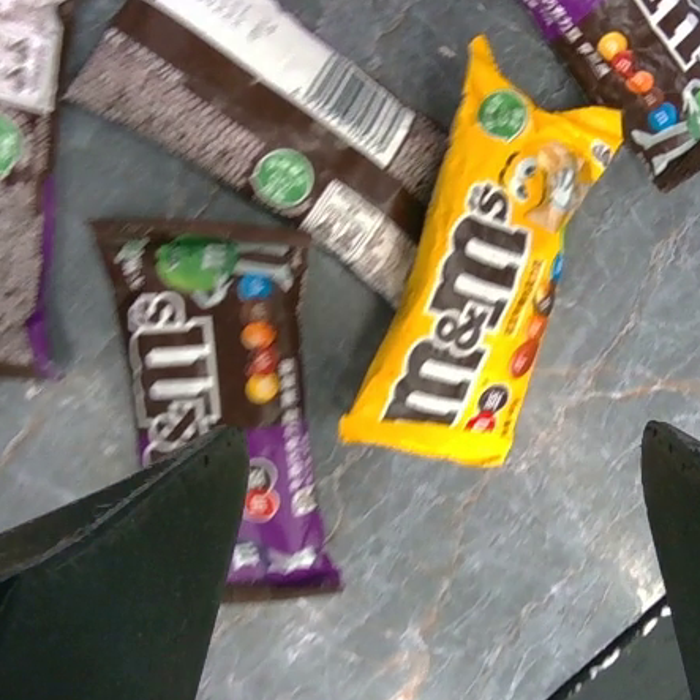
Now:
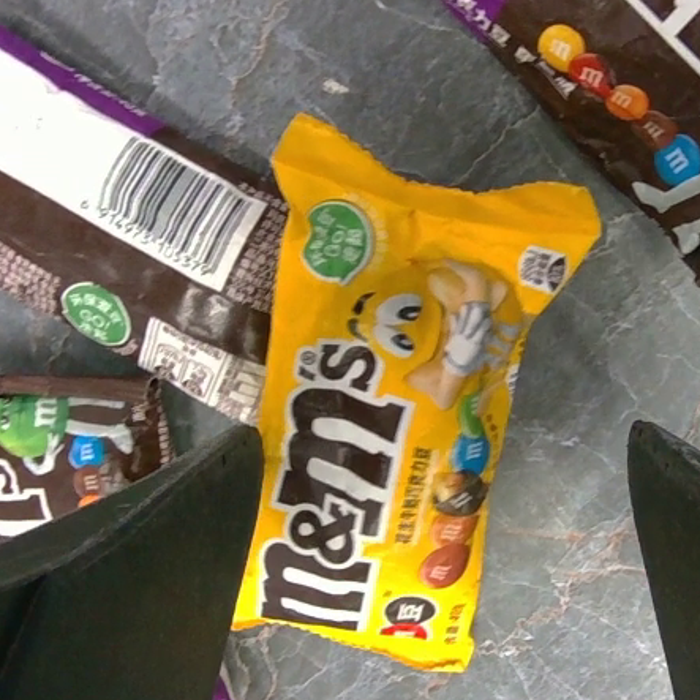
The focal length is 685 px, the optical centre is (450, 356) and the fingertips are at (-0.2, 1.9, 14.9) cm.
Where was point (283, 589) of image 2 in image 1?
[413, 385]
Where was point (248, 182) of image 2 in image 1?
[399, 99]
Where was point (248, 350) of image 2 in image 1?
[395, 214]
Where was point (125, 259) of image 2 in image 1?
[321, 135]
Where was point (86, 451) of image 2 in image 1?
[253, 286]
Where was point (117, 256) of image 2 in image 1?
[315, 132]
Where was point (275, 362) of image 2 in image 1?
[449, 196]
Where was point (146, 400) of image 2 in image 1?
[300, 254]
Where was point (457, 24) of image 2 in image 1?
[529, 28]
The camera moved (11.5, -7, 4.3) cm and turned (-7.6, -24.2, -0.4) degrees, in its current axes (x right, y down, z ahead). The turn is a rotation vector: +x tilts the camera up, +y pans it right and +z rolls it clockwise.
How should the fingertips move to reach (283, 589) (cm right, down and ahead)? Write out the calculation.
In image 1: (413, 385)
Lens distortion: small
Without the rotation = (413, 385) rotated by (7.6, 24.2, 0.4) degrees = (715, 292)
Shift in x = 715 − 283 = 432 px
Pixels from centre = 715 − 450 = 265 px
Depth = (focal length × move right − pixels from centre × move ahead) / shift = (685 × 11.5 − 265 × 4.3) / 432 = (7877.5 − 1139.5) / 432 = 6738 / 432 = 15.6 cm
Right of the camera = (x − centre x) × depth / focal length = (283 − 450) × 15.6 / 685 = -3.8 cm
Down from the camera = (y − centre y) × depth / focal length = (589 − 356) × 15.6 / 685 = 5.3 cm
Offset = (right, down, depth) − fingertips = (-3.8, 5.3, 15.6) − (-0.2, 1.9, 14.9) = (-3.6, 3.4, 0.7) cm
Between the fingers? no
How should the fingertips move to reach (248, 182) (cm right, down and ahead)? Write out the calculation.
In image 1: (399, 99)
Lens distortion: small
Without the rotation = (399, 99) rotated by (7.6, 24.2, 0.4) degrees = (708, -32)
Shift in x = 708 − 248 = 460 px
Pixels from centre = 708 − 450 = 258 px
Depth = (focal length × move right − pixels from centre × move ahead) / shift = (685 × 11.5 − 258 × 4.3) / 460 = (7877.5 − 1109.4) / 460 = 6768.1 / 460 = 14.7 cm
Right of the camera = (x − centre x) × depth / focal length = (248 − 450) × 14.7 / 685 = -4.3 cm
Down from the camera = (y − centre y) × depth / focal length = (182 − 356) × 14.7 / 685 = -3.7 cm
Offset = (right, down, depth) − fingertips = (-4.3, -3.7, 14.7) − (-0.2, 1.9, 14.9) = (-4.1, -5.6, -0.2) cm
Between the fingers? no
